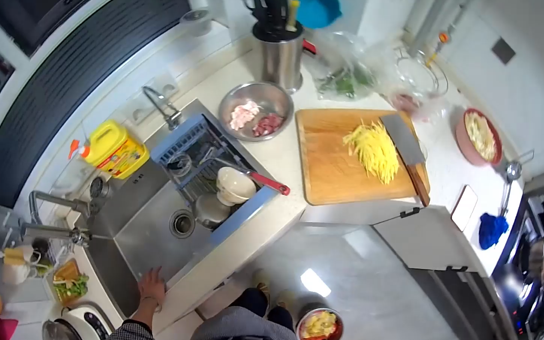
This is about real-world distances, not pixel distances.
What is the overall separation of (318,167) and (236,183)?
242mm

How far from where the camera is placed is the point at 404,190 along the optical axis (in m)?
0.581

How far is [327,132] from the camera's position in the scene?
655mm

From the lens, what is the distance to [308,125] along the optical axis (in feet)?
2.186

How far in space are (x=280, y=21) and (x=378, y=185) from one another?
0.527 metres

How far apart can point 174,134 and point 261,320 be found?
0.678 metres

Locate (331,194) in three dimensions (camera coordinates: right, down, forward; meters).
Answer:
(0.154, 0.062, 0.586)

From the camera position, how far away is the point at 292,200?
2.000ft

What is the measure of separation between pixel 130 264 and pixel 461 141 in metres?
1.405

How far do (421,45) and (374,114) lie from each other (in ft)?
1.711

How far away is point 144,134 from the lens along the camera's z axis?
71.4cm

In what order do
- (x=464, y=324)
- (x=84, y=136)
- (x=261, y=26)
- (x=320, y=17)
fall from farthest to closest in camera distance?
(x=464, y=324) > (x=320, y=17) > (x=84, y=136) > (x=261, y=26)

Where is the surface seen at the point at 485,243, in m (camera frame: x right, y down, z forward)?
(0.752, 0.219, 0.520)

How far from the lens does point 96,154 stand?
49.7 cm

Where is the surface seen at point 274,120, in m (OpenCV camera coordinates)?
(0.006, -0.145, 0.665)

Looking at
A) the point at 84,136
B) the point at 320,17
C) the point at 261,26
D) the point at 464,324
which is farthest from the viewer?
the point at 464,324

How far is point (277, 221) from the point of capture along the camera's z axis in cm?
59.8

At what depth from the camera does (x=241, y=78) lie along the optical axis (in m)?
0.774

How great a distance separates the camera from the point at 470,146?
65.3 cm

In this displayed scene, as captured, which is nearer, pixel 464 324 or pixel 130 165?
pixel 130 165

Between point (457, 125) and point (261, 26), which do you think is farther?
point (457, 125)

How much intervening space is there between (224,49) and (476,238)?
3.672 feet
